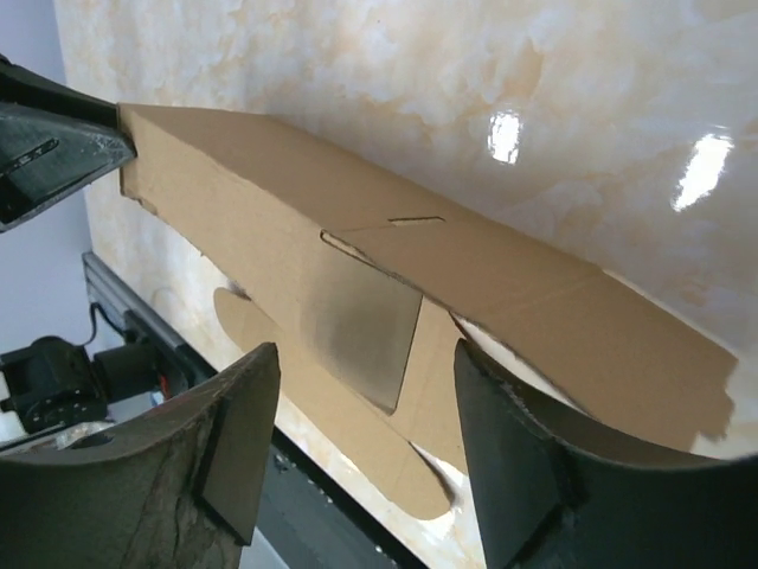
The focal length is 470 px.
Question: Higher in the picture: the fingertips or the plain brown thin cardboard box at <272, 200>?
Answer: the plain brown thin cardboard box at <272, 200>

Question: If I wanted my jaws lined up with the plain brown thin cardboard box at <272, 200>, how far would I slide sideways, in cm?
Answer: left 3.2 centimetres

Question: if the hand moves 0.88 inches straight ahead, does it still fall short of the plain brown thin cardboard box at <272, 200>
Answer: yep

